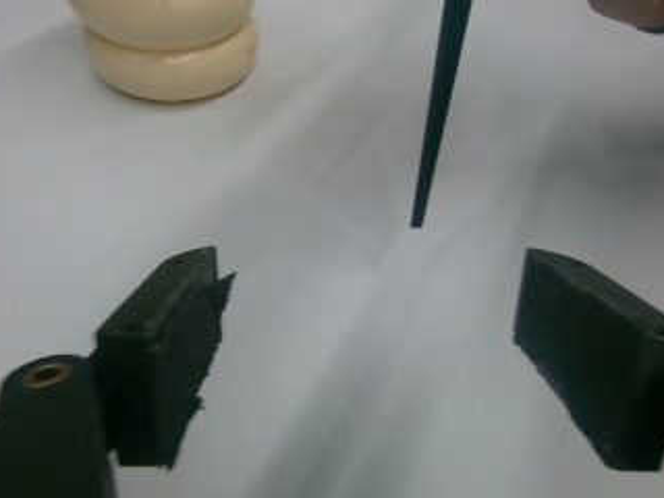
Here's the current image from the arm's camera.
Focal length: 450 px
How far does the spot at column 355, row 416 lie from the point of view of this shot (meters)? Its depth is about 0.173 meters.
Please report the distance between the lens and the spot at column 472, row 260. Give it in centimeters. The camera is 22.2 centimeters from the spot at column 472, row 260.
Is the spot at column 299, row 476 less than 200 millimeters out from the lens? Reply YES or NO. YES
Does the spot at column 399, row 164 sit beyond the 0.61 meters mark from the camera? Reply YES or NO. NO
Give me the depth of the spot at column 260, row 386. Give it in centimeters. Depth: 17.5 centimeters.
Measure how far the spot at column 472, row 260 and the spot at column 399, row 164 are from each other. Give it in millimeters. About 71 millimeters.
